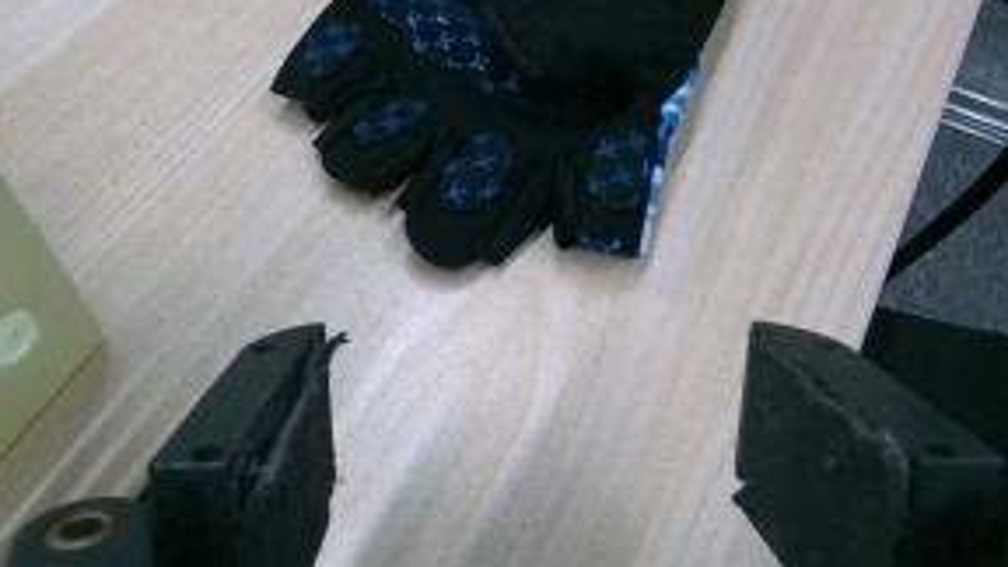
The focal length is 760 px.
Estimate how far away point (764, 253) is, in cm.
15.8
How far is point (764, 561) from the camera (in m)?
0.13
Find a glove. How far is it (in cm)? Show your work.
Pixel: (491, 68)
Opposite edges: (274, 84), (691, 84)
Size in pixels = 691 − 274 = 417 px
True size ≈ 9.1 cm
Depth = focal length × true size ÷ size in pixels = 760 × 9.1 ÷ 417 = 16.6 cm
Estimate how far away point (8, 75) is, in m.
0.17
